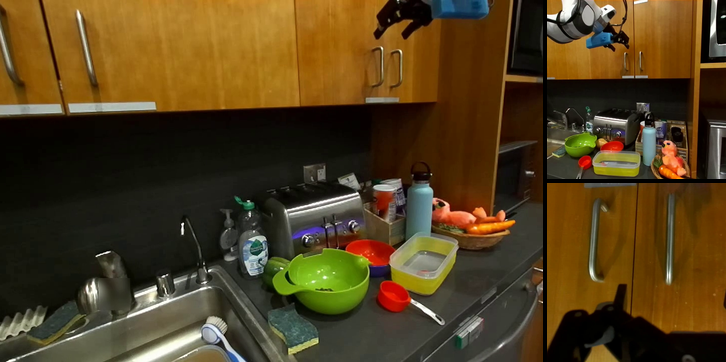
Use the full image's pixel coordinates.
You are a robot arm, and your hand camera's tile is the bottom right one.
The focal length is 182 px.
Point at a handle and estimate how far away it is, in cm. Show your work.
Pixel: (670, 240)
Edge pixels: (669, 285), (671, 193)
Size in the image = √((671 − 669)² + (285 − 193)²) = 92 px
Actual size ≈ 10.0 cm
Depth = focal length × actual size / size in the image = 182 × 10.0 / 92 = 19.8 cm
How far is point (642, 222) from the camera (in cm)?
23.5
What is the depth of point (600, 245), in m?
0.24
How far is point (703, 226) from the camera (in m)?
0.22
